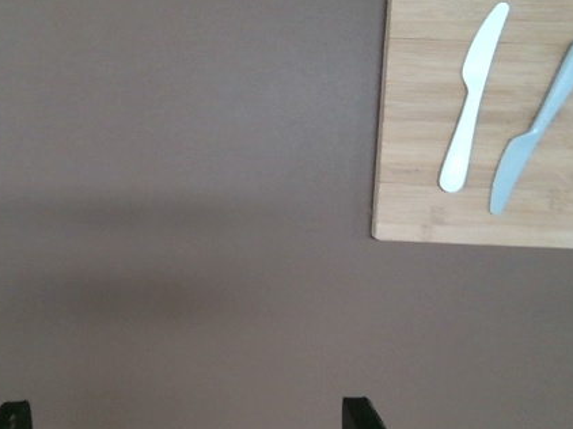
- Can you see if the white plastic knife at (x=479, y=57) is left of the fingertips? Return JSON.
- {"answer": false}
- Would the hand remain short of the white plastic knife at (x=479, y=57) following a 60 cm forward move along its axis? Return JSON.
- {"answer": false}
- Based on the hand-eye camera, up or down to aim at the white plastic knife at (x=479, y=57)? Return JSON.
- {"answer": "up"}
